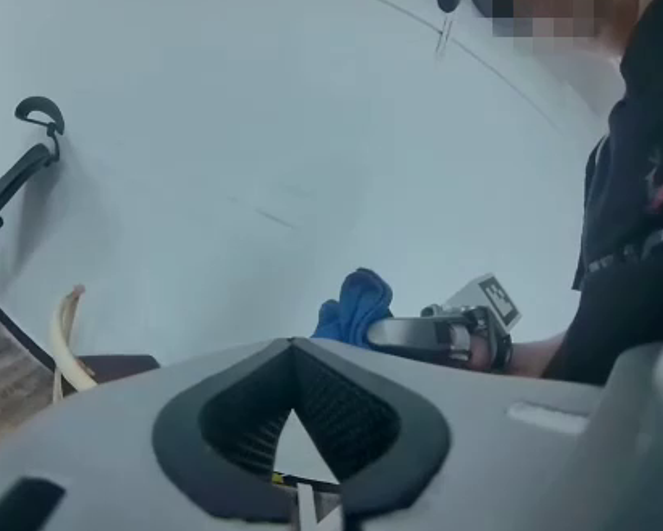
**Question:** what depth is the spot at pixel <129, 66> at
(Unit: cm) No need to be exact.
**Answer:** Seen from the camera, the spot at pixel <129, 66> lies at a depth of 54 centimeters.

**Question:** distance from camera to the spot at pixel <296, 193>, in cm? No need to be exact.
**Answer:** Relative to the camera, the spot at pixel <296, 193> sits at a depth of 76 centimeters.

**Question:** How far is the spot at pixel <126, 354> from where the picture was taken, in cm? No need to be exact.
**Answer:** Measured from the camera, the spot at pixel <126, 354> is 66 centimeters away.

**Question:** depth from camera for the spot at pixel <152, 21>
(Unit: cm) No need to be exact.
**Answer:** The distance between the lens and the spot at pixel <152, 21> is 51 centimeters.

